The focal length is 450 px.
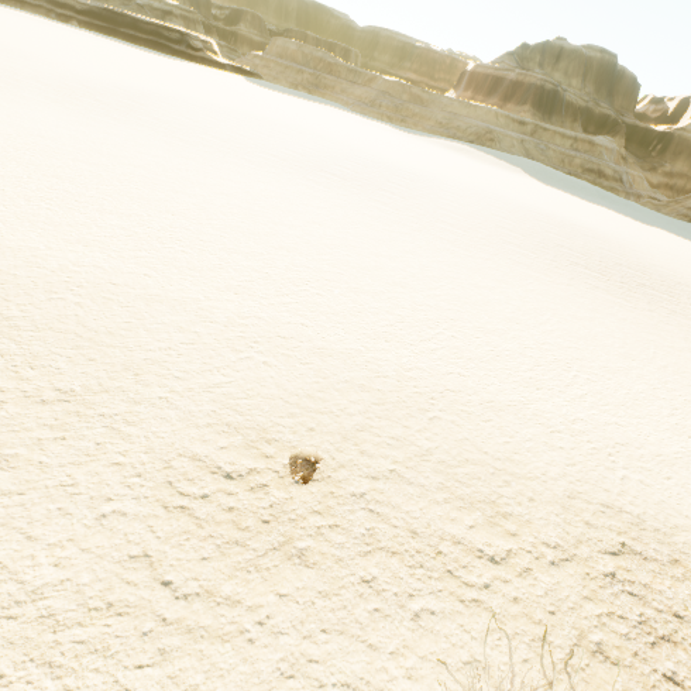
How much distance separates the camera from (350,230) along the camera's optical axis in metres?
17.6

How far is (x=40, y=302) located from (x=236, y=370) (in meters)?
3.82

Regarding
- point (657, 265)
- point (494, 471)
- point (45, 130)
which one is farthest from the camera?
point (657, 265)

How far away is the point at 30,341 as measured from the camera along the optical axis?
25.3 feet

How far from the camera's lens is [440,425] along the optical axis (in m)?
8.22

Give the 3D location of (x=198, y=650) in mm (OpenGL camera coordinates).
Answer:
(-1354, -2842, -4454)

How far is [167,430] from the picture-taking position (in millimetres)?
6705

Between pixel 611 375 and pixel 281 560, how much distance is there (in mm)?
10409

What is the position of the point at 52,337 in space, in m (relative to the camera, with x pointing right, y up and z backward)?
(-4.80, 0.15, -7.92)

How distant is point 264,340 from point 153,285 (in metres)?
2.95

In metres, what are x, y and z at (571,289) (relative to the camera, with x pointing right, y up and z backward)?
(9.59, 2.37, -18.24)

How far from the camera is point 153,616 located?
182 inches

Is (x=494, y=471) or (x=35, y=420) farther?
(x=494, y=471)

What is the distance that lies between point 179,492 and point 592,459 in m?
7.26

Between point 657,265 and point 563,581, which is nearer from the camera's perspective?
point 563,581

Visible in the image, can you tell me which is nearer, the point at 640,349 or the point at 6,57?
the point at 640,349

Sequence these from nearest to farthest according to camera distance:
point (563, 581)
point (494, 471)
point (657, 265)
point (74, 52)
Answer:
1. point (563, 581)
2. point (494, 471)
3. point (657, 265)
4. point (74, 52)

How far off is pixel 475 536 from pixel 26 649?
16.3 ft

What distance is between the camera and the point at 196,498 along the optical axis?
5853 mm

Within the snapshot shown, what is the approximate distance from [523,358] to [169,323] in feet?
27.6

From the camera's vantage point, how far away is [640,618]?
5668 millimetres

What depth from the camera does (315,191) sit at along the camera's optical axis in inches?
865

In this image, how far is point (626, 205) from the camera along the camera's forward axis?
219ft
